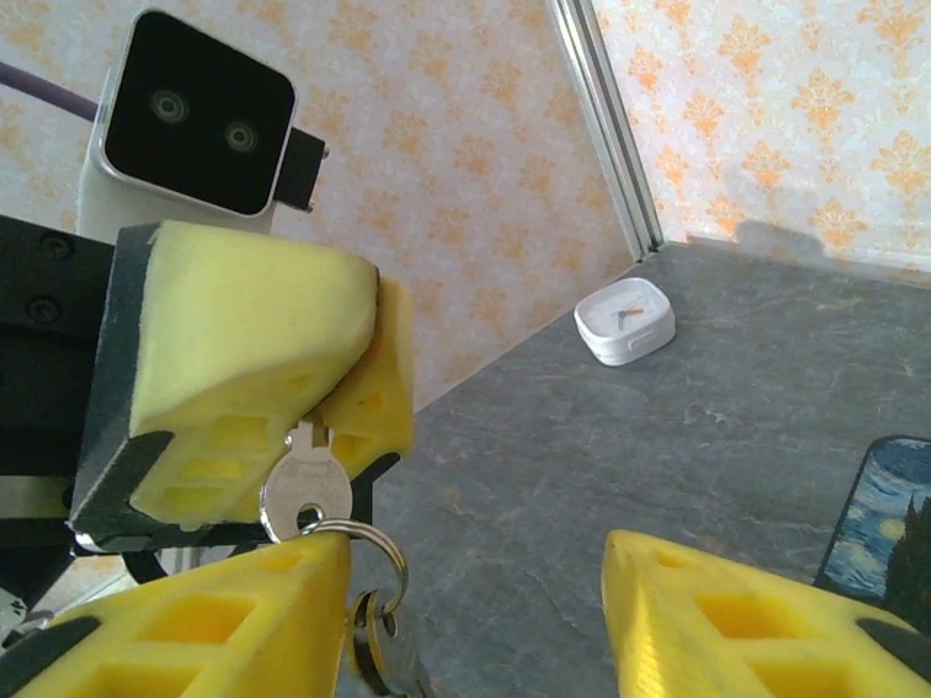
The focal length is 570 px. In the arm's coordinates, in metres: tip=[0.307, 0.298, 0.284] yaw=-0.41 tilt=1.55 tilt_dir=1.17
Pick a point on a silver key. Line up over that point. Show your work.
Silver key: at (301, 486)
Spot straight below the gripper: (473, 558)
Offset right in the image ≈ -0.026 m
Offset up in the image ≈ 0.013 m
Image right, in the arm's axes = (cos(yaw), sin(yaw)) = (cos(-0.41), sin(-0.41)) = (0.917, -0.399)
Image up, in the arm's axes = (-sin(yaw), cos(yaw)) = (0.399, 0.917)
Move = offset right × image right + offset up × image up = -0.026 × (0.917, -0.399) + 0.013 × (0.399, 0.917) = (-0.019, 0.022) m
Target = tip + move = (0.307, 0.298) + (-0.019, 0.022) = (0.288, 0.320) m
Length of the move = √((-0.019)² + 0.022²) = 0.029 m
Already lined up (within 0.02 m)? 0.029 ≥ 0.02, so no
